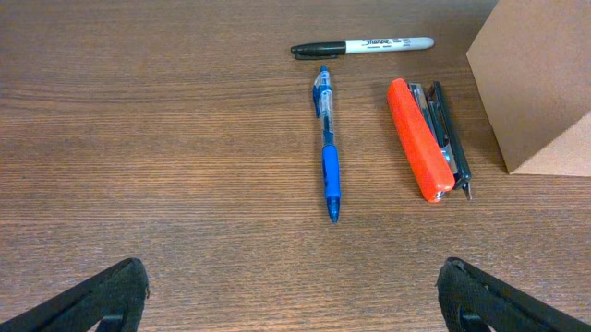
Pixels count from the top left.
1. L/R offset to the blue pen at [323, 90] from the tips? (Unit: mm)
right 23
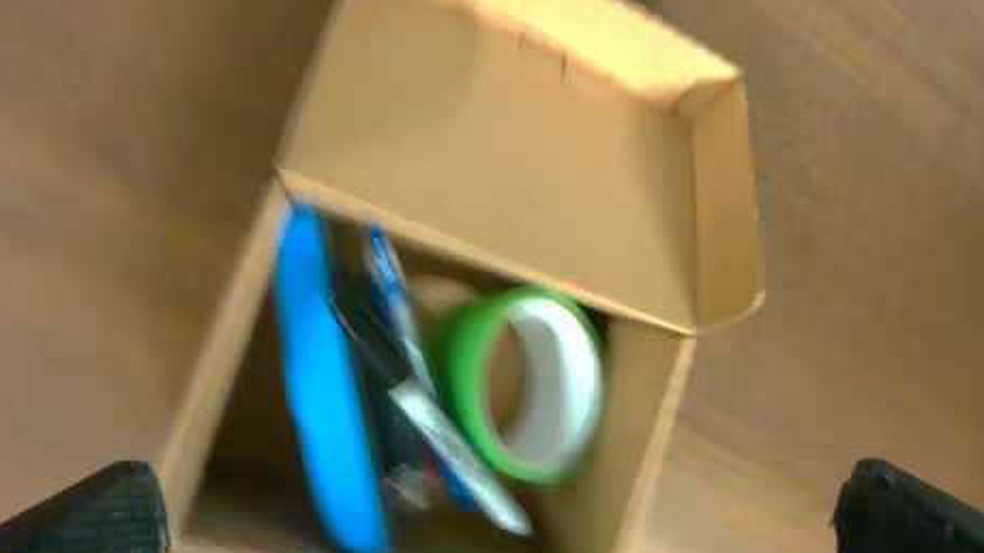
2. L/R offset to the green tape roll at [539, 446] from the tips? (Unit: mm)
right 15
